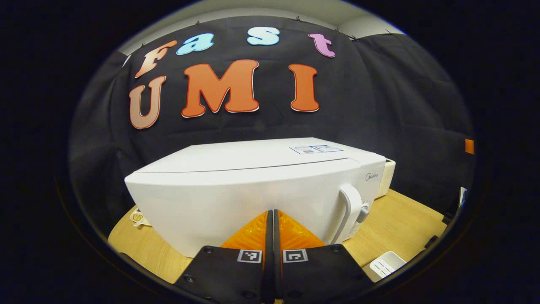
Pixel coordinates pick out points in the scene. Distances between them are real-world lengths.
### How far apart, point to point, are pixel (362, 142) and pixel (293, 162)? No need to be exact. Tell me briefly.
The distance of pixel (362, 142) from pixel (293, 162) is about 82 cm.

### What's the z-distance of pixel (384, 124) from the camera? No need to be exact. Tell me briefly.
Pixel (384, 124) is at a depth of 69 cm.

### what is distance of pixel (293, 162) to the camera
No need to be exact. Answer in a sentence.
The estimated depth of pixel (293, 162) from the camera is 17 cm.

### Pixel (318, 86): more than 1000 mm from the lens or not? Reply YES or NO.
NO.

